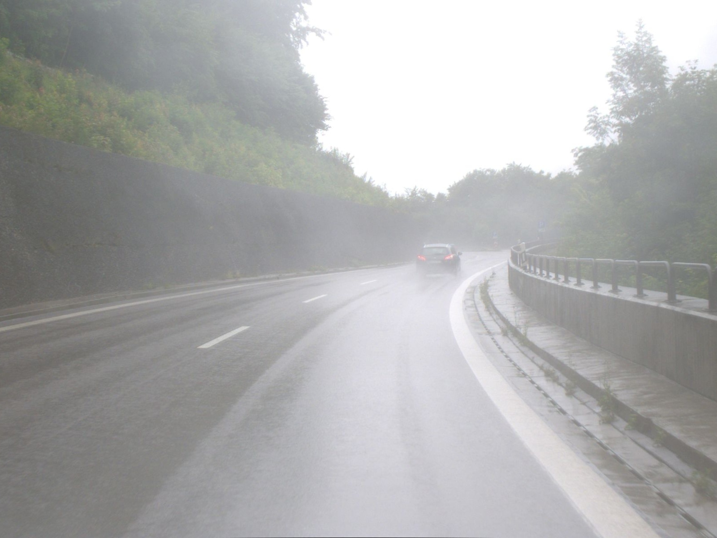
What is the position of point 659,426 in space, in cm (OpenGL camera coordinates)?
(238, -123, -1216)

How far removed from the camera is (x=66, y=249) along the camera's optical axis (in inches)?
1488

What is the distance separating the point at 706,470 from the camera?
34.2ft

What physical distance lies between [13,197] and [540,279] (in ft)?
40.2

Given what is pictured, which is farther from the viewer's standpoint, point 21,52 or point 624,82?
point 21,52

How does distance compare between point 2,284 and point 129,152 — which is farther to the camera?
point 129,152

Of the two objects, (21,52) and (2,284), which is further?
(21,52)

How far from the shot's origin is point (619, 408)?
13.7m

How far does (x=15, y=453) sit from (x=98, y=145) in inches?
1512

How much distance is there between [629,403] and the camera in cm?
1377

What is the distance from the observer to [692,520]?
8599 mm

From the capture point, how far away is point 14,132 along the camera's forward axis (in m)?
37.6

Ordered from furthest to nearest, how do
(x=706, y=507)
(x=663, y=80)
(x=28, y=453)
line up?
(x=663, y=80)
(x=28, y=453)
(x=706, y=507)

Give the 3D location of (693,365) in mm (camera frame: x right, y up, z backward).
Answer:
(3133, -893, -14389)

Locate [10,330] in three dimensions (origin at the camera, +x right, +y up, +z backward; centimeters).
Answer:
(-592, -103, -2612)

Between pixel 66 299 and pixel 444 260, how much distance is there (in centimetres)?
3315

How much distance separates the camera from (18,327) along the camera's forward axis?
1053 inches

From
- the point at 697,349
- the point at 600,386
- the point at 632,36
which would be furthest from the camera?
the point at 632,36

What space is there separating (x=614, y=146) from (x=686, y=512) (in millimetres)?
44927

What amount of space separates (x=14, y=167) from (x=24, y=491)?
90.6 ft

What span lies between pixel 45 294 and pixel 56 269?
6.39ft

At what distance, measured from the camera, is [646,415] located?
12546mm

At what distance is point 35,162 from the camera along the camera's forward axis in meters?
38.2
